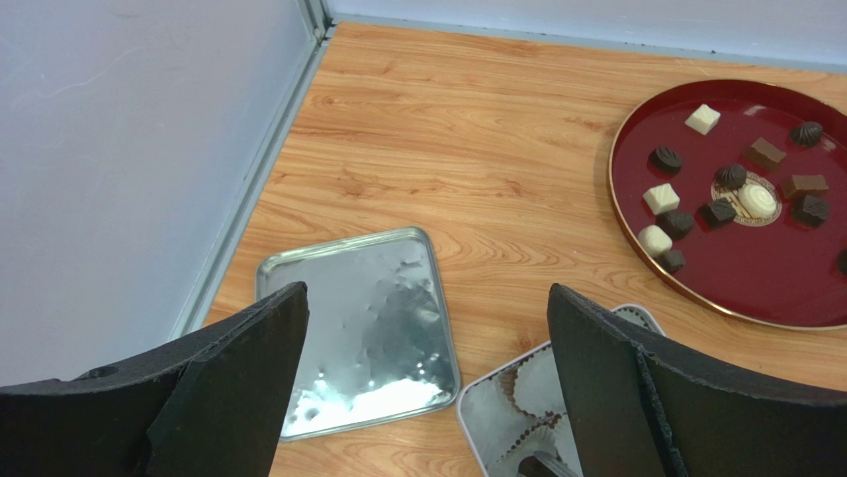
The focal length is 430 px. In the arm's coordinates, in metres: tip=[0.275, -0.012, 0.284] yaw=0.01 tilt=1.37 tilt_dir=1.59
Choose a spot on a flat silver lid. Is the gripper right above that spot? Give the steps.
Flat silver lid: at (358, 318)
Spot straight below the gripper: (443, 405)
Offset right in the picture ≈ -0.085 m
Offset up in the picture ≈ 0.082 m
Picture right, in the arm's axes = (cos(yaw), sin(yaw)) = (cos(0.01), sin(0.01)) = (1.000, 0.010)
Picture up, in the arm's axes = (-sin(yaw), cos(yaw)) = (-0.010, 1.000)
Move = offset right · picture right + offset up · picture up = -0.085 · (1.000, 0.010) + 0.082 · (-0.010, 1.000) = (-0.086, 0.081) m
New position = tip + move = (0.275, -0.012) + (-0.086, 0.081) = (0.189, 0.069) m
Length of the move = √((-0.086)² + 0.081²) = 0.118 m
Lined up (within 0.02 m)? 0.118 ≥ 0.02, so no
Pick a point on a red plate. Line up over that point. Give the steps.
Red plate: at (756, 268)
Spot straight below the gripper: (443, 405)
Offset right in the picture ≈ 0.313 m
Offset up in the picture ≈ 0.129 m
Picture right, in the arm's axes = (cos(yaw), sin(yaw)) = (cos(0.01), sin(0.01)) = (1.000, 0.010)
Picture up, in the arm's axes = (-sin(yaw), cos(yaw)) = (-0.010, 1.000)
Move = offset right · picture right + offset up · picture up = 0.313 · (1.000, 0.010) + 0.129 · (-0.010, 1.000) = (0.312, 0.132) m
New position = tip + move = (0.275, -0.012) + (0.312, 0.132) = (0.587, 0.120) m
Length of the move = √(0.312² + 0.132²) = 0.339 m
Lined up before the move (within 0.02 m)? 0.339 ≥ 0.02, so no
